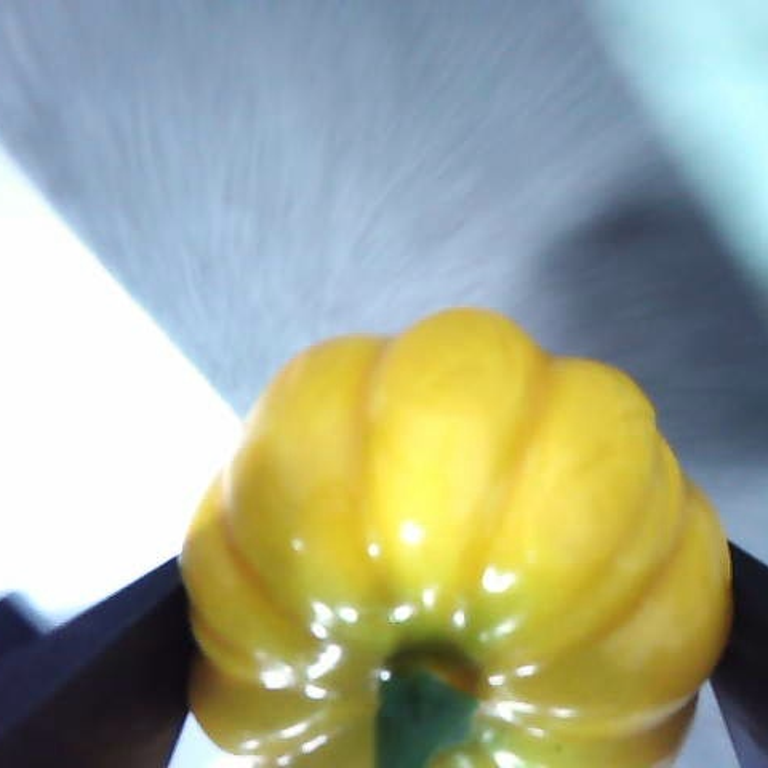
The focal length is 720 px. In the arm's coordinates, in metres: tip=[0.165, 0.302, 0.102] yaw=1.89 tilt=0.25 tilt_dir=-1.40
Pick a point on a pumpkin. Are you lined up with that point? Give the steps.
Pumpkin: pixel (456, 530)
Where the gripper would land: (456, 555)
Error right in the image ~ 0.009 m
Error up in the image ~ 0.028 m
Image right, in the arm's axes = (cos(yaw), sin(yaw)) = (cos(1.89), sin(1.89)) = (-0.314, 0.949)
Image up, in the arm's axes = (-sin(yaw), cos(yaw)) = (-0.949, -0.314)
Move = error right * image right + error up * image up = 0.009 * (-0.314, 0.949) + 0.028 * (-0.949, -0.314) = (-0.029, 0.000) m
New position = tip + move = (0.165, 0.302) + (-0.029, 0.000) = (0.136, 0.302) m
Length of the move = sqrt((-0.029)**2 + 0.000**2) = 0.029 m
Lined up (within 0.02 m)? 0.029 >= 0.02, so no
